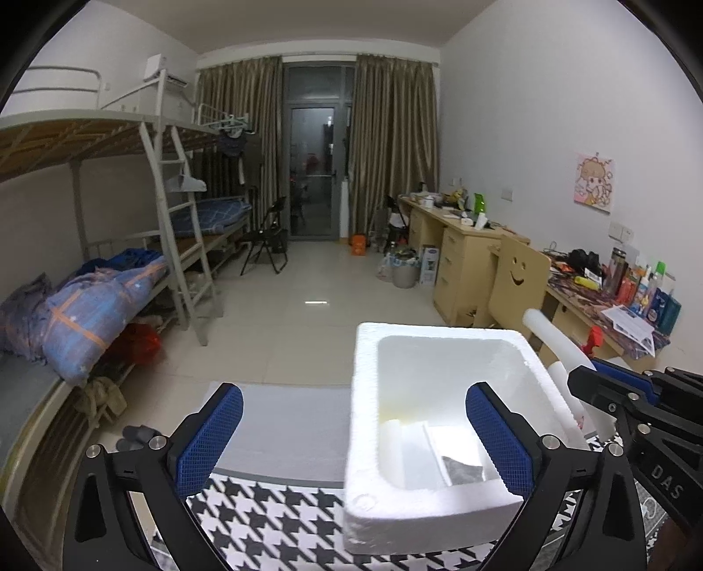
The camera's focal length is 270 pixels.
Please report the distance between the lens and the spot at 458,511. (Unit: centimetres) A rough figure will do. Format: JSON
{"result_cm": 10}
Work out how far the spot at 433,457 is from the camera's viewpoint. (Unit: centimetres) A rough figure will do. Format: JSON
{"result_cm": 23}
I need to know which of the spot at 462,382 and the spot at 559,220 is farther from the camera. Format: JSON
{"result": "spot at 559,220"}
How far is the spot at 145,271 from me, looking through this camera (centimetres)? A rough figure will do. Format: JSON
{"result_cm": 119}
